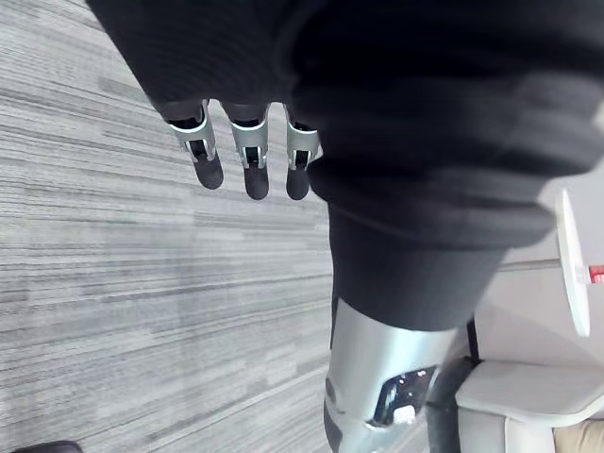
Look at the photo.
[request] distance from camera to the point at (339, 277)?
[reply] ~0.082 meters
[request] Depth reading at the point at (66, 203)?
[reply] ~0.481 meters
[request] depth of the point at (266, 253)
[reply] ~0.767 meters
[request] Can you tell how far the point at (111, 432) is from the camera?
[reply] ~0.487 meters
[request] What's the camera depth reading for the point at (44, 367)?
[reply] ~0.438 meters
